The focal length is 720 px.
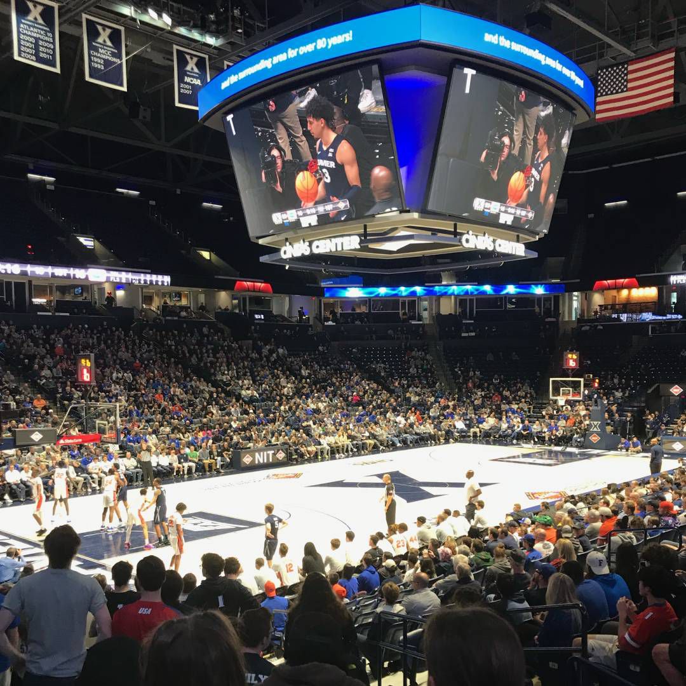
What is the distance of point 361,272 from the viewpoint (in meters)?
21.2

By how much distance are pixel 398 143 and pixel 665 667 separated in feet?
38.1

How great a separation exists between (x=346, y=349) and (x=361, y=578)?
39.2 meters

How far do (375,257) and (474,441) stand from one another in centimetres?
1732

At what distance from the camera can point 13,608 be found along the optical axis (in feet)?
13.5

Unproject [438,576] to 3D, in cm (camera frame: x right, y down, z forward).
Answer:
(132, 323, 995)

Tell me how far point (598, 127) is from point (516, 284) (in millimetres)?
12595

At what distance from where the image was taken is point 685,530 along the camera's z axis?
1100cm

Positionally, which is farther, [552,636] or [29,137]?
[29,137]

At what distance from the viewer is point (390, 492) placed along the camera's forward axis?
1606 centimetres

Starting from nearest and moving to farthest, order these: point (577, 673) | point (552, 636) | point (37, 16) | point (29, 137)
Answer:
point (577, 673) → point (552, 636) → point (37, 16) → point (29, 137)

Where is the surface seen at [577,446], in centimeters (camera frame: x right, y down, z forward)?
(1050, 462, 3222)

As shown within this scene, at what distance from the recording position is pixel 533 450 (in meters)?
31.5

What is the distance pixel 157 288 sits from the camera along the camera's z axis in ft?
149

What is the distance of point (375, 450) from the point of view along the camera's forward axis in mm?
32031

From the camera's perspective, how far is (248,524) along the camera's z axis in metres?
17.4

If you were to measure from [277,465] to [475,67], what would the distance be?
17.5 m

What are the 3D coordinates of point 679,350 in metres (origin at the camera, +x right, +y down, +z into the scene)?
(18.64, 0.44, 39.91)

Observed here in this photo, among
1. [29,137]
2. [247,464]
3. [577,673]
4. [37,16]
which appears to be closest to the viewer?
[577,673]

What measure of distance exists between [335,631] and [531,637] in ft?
10.2

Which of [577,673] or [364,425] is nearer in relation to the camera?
[577,673]

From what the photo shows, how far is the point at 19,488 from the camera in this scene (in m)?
20.2

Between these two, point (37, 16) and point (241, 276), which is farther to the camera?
point (241, 276)
